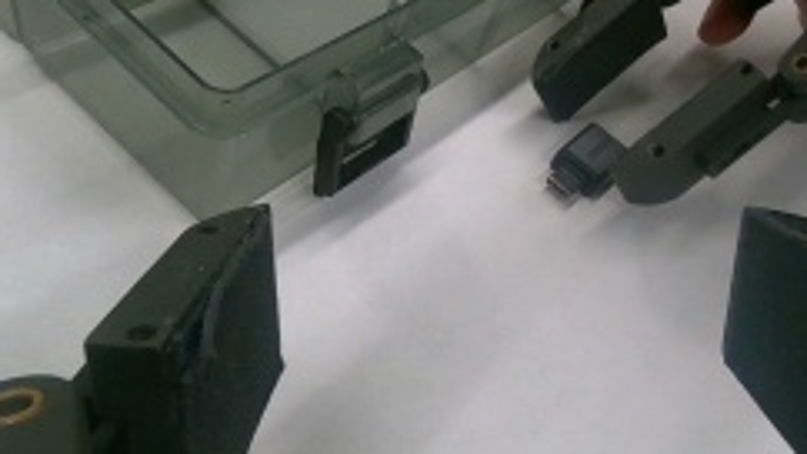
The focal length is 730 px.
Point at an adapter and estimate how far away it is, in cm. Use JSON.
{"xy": [581, 161], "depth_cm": 18.9}
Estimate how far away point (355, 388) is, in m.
0.144
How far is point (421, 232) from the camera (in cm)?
17.1
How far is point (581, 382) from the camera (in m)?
0.160
